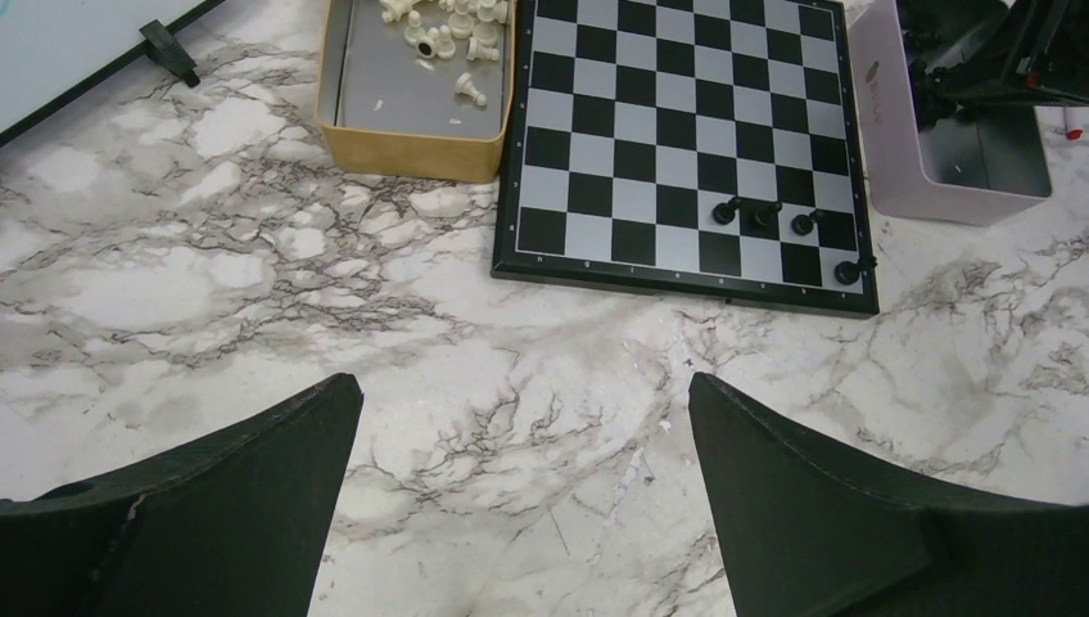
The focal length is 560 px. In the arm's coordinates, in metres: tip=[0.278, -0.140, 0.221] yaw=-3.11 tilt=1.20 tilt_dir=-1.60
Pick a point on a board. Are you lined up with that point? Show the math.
Board: pixel (682, 112)
Spot straight below the gripper: (479, 451)
Offset right in the picture ≈ 0.141 m
Offset up in the picture ≈ 0.247 m
Picture right, in the arm's axes = (cos(yaw), sin(yaw)) = (cos(-3.11), sin(-3.11)) = (-1.000, -0.032)
Picture up, in the arm's axes = (-sin(yaw), cos(yaw)) = (0.032, -1.000)
Move = offset right × picture right + offset up × picture up = 0.141 × (-1.000, -0.032) + 0.247 × (0.032, -1.000) = (-0.133, -0.252) m
New position = tip + move = (0.278, -0.140) + (-0.133, -0.252) = (0.145, -0.392) m
Distance to move = √((-0.133)² + (-0.252)²) = 0.285 m
Lined up (within 0.02 m)? 0.285 ≥ 0.02, so no
